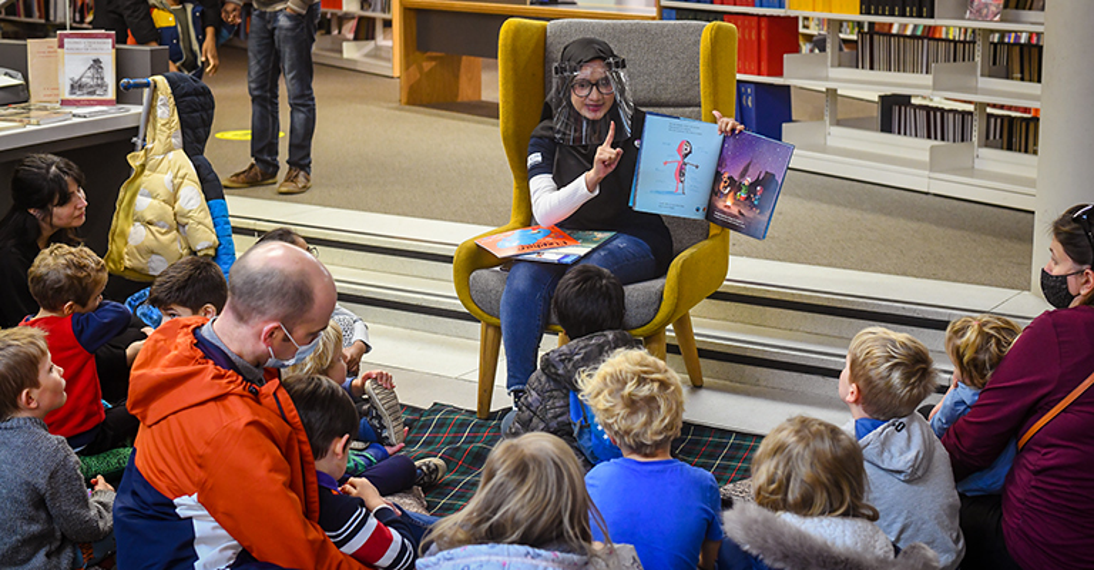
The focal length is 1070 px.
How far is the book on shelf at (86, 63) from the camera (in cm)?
393.4
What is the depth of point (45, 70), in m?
4.01
